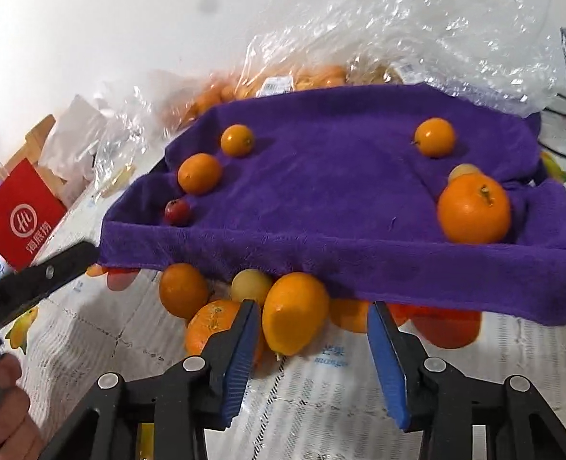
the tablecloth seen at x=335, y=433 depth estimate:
10.8 cm
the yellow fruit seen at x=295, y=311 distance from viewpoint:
13.3 cm
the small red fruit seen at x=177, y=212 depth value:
23.0 cm
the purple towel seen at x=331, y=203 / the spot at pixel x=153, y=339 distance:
15.5 cm
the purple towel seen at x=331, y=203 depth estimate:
20.6 cm
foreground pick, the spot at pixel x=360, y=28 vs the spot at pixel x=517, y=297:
the spot at pixel x=517, y=297
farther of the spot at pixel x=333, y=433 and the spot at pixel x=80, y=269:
the spot at pixel x=80, y=269
